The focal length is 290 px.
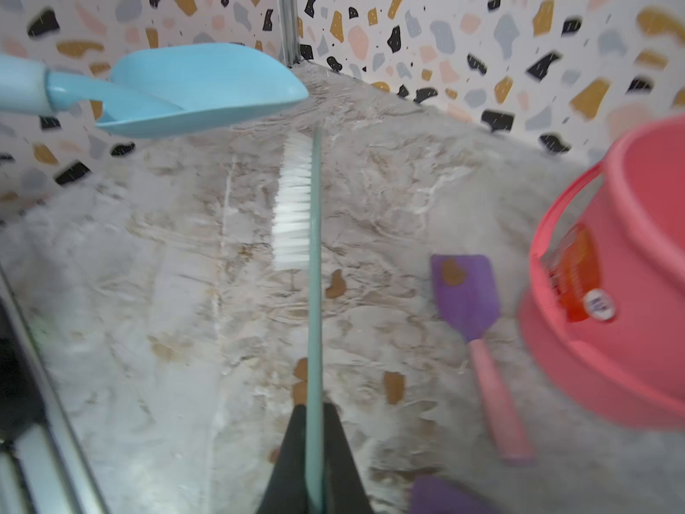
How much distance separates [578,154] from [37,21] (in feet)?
2.898

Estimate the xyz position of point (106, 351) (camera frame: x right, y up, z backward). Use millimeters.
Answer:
(-269, -100, -303)

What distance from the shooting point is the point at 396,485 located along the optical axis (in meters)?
0.255

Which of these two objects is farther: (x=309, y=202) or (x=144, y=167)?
(x=144, y=167)

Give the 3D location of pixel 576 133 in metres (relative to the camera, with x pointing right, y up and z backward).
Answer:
(0.381, 0.189, -0.515)

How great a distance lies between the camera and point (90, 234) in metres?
0.393

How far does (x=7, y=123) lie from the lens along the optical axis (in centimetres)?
40.8

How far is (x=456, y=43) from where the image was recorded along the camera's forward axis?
0.537 m

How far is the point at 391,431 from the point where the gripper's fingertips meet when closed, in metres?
0.216

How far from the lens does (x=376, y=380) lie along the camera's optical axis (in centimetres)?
30.3

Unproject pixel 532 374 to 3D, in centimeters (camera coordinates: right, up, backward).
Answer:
(19.1, -11.1, -31.5)

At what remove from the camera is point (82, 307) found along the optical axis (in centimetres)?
33.0

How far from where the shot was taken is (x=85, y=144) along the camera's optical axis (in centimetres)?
49.9

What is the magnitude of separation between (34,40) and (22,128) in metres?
0.129

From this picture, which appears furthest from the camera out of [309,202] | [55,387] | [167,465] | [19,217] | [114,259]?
[19,217]

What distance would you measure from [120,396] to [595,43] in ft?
2.408

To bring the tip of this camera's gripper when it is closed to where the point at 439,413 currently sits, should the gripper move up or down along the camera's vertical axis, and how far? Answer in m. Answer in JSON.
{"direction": "down", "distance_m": 0.090}

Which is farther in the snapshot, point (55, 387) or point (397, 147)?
point (397, 147)

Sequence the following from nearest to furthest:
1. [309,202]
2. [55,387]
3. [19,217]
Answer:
[309,202], [55,387], [19,217]

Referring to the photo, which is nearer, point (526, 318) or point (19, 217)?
point (526, 318)

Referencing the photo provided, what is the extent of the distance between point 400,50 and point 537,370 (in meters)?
0.581

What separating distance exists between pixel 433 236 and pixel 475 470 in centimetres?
24.9

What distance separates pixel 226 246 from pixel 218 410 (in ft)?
0.645

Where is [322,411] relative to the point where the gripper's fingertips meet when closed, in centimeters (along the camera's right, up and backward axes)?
(0.3, 1.1, 1.6)

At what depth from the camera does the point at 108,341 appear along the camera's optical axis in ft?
1.013

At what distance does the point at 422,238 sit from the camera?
410 mm

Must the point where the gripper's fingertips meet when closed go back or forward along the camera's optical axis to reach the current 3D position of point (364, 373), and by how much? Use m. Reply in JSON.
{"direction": "forward", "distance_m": 0.210}
